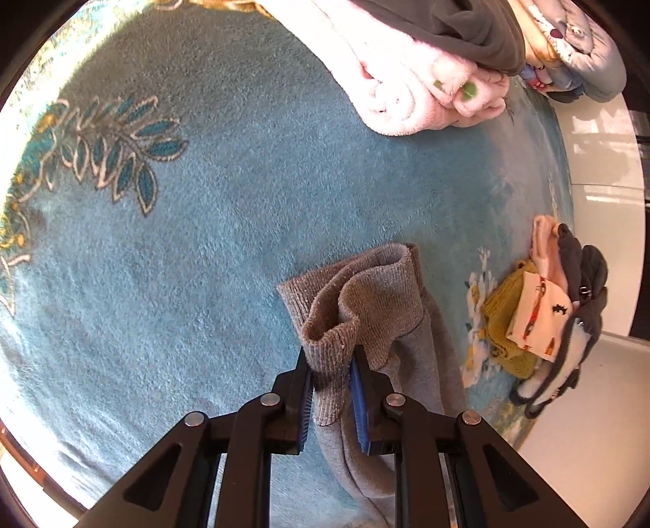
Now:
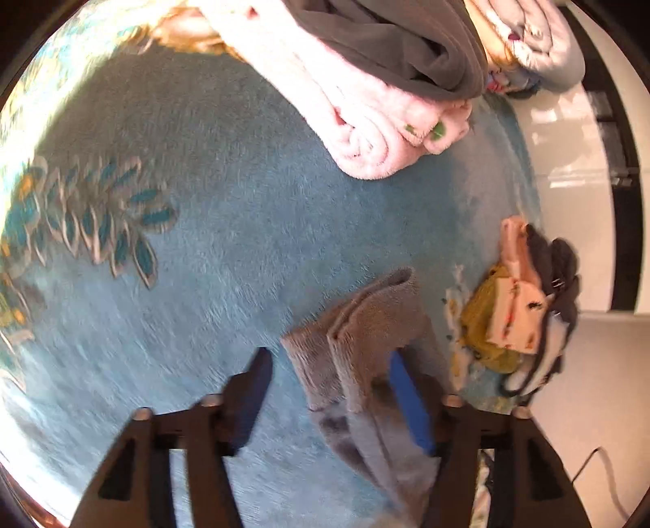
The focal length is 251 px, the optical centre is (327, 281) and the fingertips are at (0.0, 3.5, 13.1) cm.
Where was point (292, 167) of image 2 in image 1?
[312, 113]
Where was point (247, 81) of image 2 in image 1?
[274, 35]
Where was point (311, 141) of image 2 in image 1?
[336, 93]
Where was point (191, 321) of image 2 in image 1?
[183, 253]
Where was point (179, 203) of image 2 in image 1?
[189, 135]
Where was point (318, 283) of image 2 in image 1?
[328, 233]
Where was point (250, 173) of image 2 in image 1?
[267, 114]
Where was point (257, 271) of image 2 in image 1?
[261, 208]
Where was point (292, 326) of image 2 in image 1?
[292, 274]
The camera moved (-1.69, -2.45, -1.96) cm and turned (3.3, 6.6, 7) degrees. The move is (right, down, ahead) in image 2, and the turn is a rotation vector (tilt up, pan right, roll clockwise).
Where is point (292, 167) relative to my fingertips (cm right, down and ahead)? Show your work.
Match in image 1: (312, 113)
Lens distortion: too large to triangulate
Estimated depth ≈ 18.0 cm
Right of the camera ≈ -2.7 cm
Down from the camera ≈ -8.9 cm
Offset = (right, down, depth) - fingertips = (-2.7, -8.9, 18.0) - (0.0, 3.5, 13.1) = (-2.7, -12.4, 4.9) cm
Between the fingers? no
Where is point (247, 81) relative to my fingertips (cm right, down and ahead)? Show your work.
Match in image 1: (274, 35)
Lens distortion: too large to triangulate
Estimated depth ≈ 14.9 cm
Right of the camera ≈ -6.6 cm
Down from the camera ≈ -16.5 cm
Offset = (right, down, depth) - fingertips = (-6.6, -16.5, 14.9) - (0.0, 3.5, 13.1) = (-6.6, -20.0, 1.8) cm
Between the fingers? no
